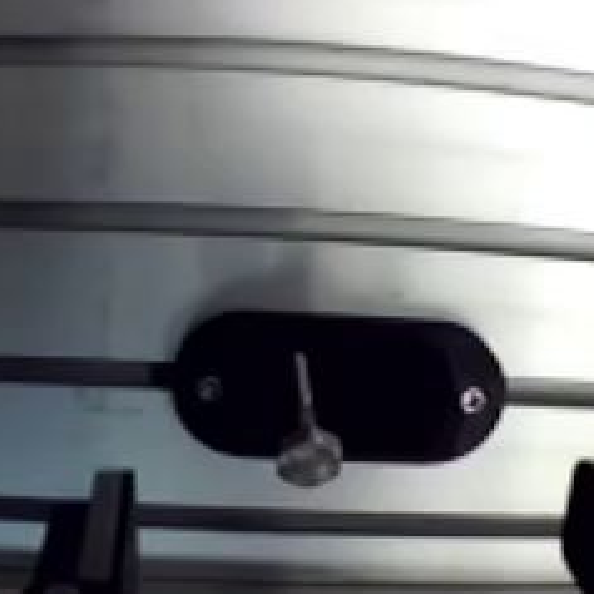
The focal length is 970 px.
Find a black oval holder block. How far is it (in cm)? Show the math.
Position in the image: (407, 377)
Edge pixels: (168, 380), (504, 395)
Size in pixels = sqrt((504 - 168)**2 + (395 - 380)**2) = 336 px
Real size ~ 10.4 cm
Distance = focal length * real size / size in pixels = 970 * 10.4 / 336 = 30.0 cm
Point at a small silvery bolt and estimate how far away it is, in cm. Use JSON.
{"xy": [314, 454], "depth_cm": 25.0}
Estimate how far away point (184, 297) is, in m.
0.292
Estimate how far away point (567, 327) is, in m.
0.292
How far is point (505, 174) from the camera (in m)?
0.275
